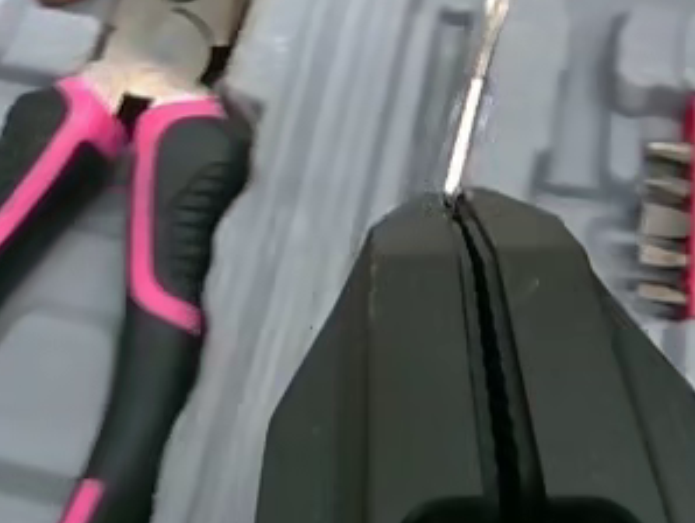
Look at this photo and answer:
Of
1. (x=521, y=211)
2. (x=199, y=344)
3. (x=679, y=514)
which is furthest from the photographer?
(x=199, y=344)

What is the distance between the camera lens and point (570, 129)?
7.18 inches

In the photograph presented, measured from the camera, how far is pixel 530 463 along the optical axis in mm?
62

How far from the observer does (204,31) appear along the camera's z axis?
18.5 centimetres

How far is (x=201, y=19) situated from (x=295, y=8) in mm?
20

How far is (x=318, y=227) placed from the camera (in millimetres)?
169

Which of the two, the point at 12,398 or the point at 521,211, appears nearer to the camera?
the point at 521,211

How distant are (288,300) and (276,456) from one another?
10.2cm

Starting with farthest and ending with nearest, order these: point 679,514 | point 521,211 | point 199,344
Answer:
point 199,344, point 521,211, point 679,514

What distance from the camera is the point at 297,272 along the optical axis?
0.167 m

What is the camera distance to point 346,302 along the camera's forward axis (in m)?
0.077

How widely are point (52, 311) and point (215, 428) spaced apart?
38 millimetres

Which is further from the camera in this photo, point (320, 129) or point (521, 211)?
point (320, 129)

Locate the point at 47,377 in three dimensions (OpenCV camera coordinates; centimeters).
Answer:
(-5.2, 2.0, 16.5)

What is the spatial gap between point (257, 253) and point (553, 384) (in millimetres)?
109

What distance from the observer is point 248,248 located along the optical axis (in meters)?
0.169

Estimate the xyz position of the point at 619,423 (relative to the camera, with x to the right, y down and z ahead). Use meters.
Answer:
(0.019, 0.011, 0.064)

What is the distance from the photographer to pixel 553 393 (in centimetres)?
6.5

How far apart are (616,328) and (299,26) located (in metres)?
0.132

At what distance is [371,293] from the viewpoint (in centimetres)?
7.4

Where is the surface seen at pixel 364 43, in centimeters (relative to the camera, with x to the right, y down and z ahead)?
(0.4, -4.5, 18.4)
